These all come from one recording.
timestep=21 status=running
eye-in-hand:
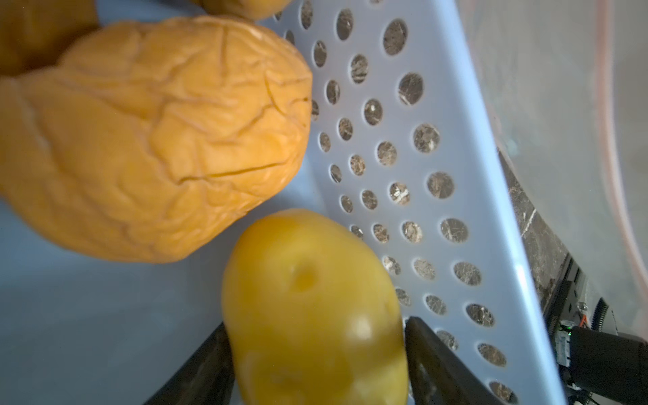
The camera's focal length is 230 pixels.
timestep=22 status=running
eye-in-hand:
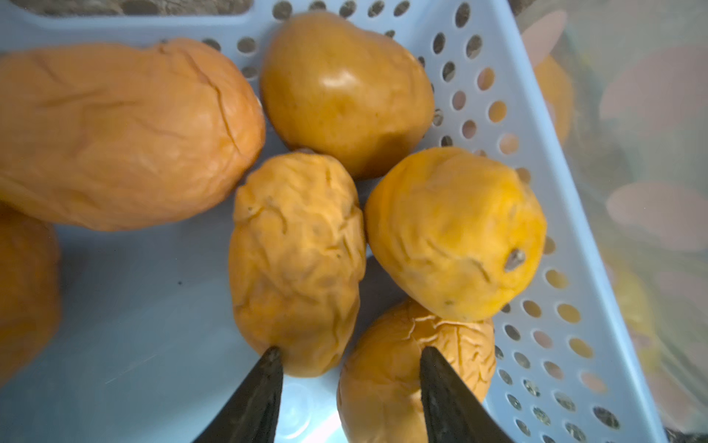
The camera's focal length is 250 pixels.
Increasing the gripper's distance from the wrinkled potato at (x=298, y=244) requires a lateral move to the right.
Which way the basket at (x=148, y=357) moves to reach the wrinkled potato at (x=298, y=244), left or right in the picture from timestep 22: right.
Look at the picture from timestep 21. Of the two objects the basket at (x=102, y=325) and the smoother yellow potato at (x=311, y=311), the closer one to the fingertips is the smoother yellow potato.
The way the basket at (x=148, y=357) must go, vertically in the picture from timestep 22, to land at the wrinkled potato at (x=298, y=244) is up.
